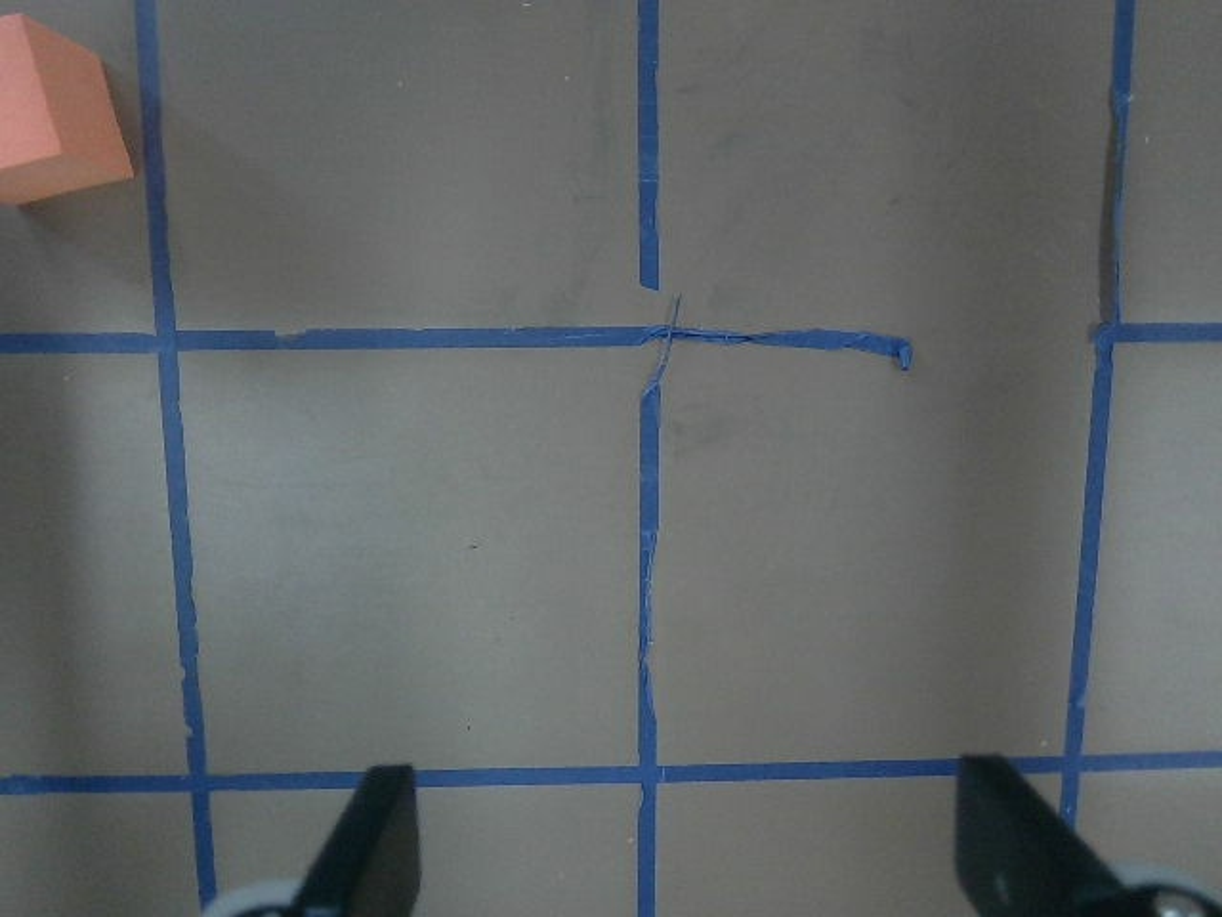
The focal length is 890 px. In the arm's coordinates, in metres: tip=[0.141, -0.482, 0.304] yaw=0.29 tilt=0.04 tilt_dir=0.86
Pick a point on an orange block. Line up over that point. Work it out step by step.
Orange block: at (62, 142)
Spot straight below the gripper: (622, 523)
Error right in the picture ≈ -0.240 m
Error up in the picture ≈ 0.183 m
Picture right, in the arm's axes = (cos(yaw), sin(yaw)) = (cos(0.29), sin(0.29)) = (0.958, 0.286)
Picture up, in the arm's axes = (-sin(yaw), cos(yaw)) = (-0.286, 0.958)
Move = error right × picture right + error up × picture up = -0.240 × (0.958, 0.286) + 0.183 × (-0.286, 0.958) = (-0.282, 0.107) m
Target = tip + move = (0.141, -0.482) + (-0.282, 0.107) = (-0.141, -0.375) m
Length of the move = √((-0.282)² + 0.107²) = 0.302 m
Lined up before moving (within 0.02 m)? 0.302 ≥ 0.02, so no
